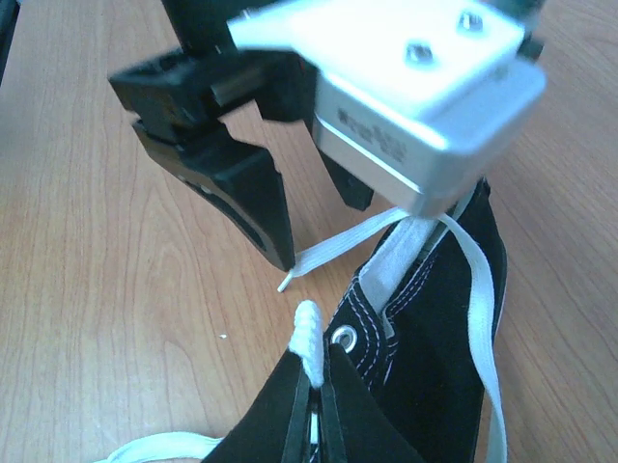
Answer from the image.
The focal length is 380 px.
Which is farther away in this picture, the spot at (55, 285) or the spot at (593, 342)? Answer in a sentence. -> That's the spot at (55, 285).
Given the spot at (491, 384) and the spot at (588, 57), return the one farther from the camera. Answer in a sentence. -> That would be the spot at (588, 57).
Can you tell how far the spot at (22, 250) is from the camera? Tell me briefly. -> Depth: 0.234 metres.
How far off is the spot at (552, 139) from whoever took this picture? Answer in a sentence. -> The spot at (552, 139) sits about 0.253 metres away.
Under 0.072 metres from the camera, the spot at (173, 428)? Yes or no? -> no
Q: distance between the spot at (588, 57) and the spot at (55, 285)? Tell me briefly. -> Just about 0.415 metres.
